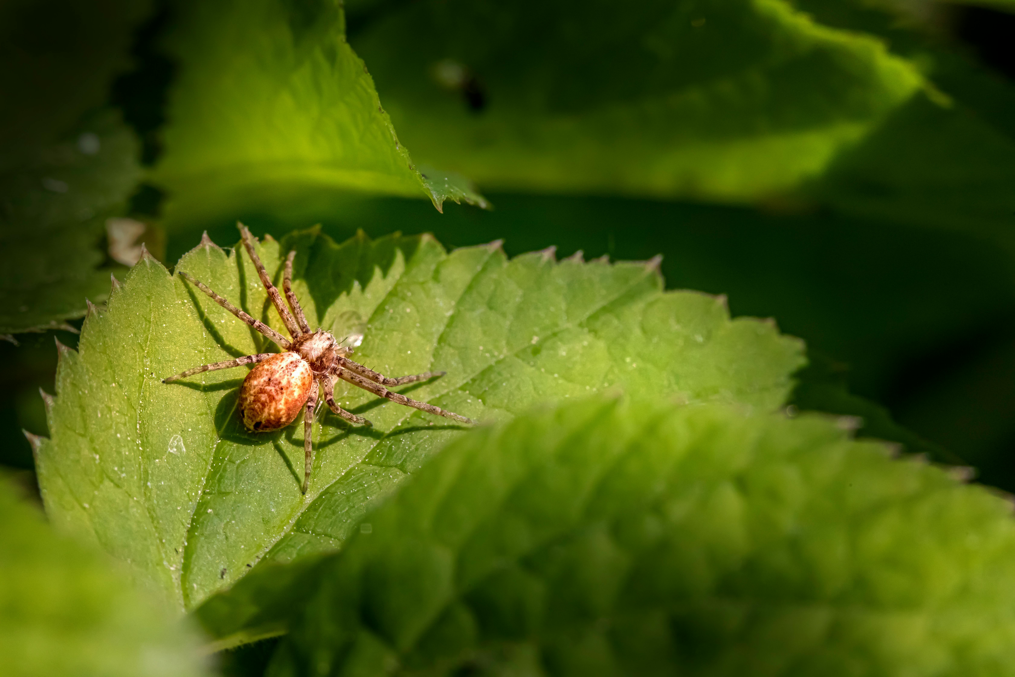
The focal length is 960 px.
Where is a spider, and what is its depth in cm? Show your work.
Position in the image: (299, 366)
Opposite edges: (181, 275), (470, 421)
Apparent size = √((470 − 181)² + (421 − 275)²) = 324 px
Actual size ≈ 1.9 cm
Distance from the camera = focal length × actual size ÷ apparent size = 960 × 1.9 ÷ 324 = 5.6 cm
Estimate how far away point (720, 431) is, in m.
0.038
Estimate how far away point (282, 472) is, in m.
0.049
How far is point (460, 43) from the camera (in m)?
0.070
